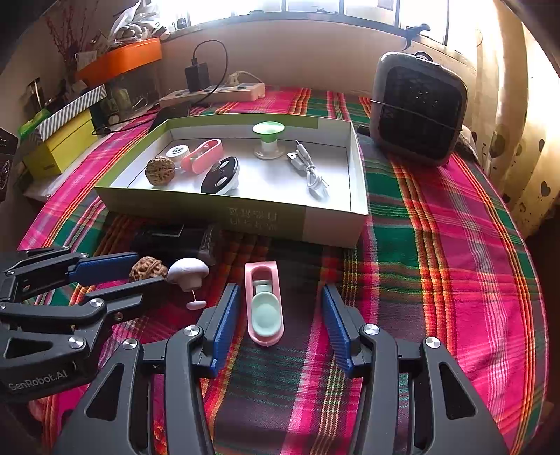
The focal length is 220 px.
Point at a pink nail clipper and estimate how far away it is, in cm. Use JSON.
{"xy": [265, 320], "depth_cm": 9.8}
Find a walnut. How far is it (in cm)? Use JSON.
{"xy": [160, 169], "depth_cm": 18.0}
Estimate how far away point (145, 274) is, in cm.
11.4
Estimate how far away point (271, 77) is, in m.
0.45
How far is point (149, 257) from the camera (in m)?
0.12
